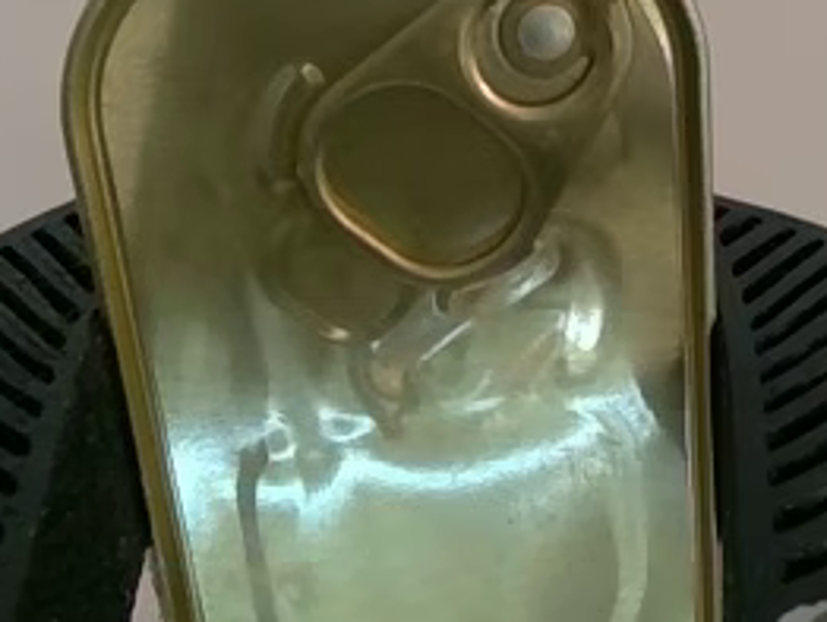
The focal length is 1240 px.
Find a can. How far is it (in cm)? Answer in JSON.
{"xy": [389, 127], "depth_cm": 10.6}
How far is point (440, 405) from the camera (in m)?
0.11
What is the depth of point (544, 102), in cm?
10.6
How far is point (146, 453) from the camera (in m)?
0.11
